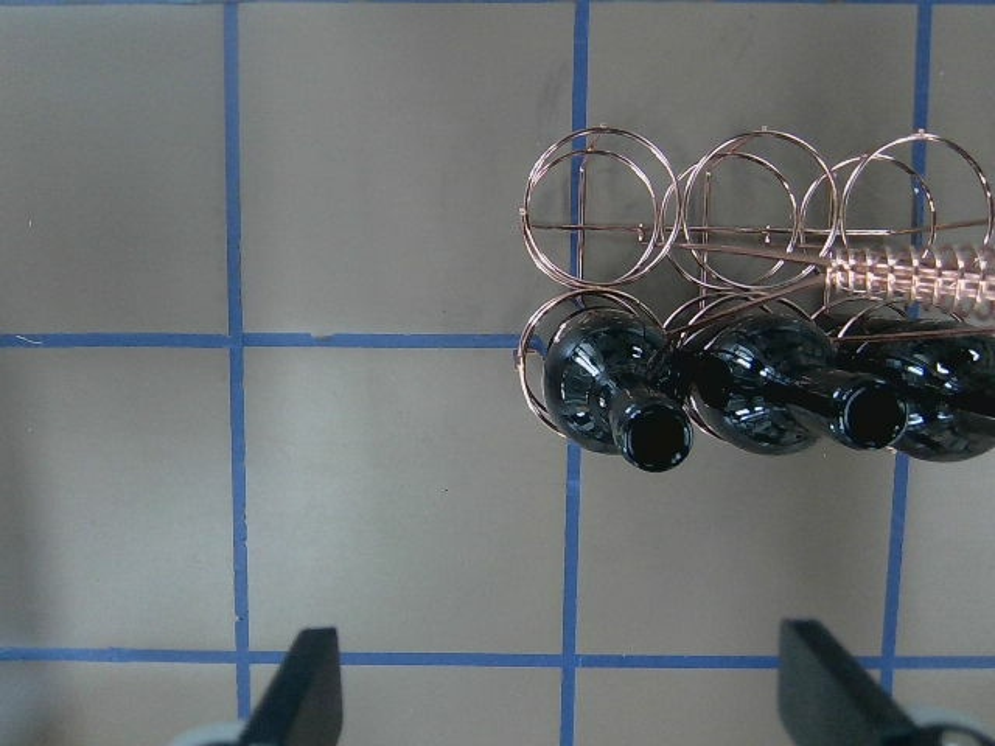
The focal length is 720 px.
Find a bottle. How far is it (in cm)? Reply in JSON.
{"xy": [647, 418], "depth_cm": 26.6}
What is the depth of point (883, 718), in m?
0.110
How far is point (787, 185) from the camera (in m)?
0.493
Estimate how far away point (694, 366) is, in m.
0.378
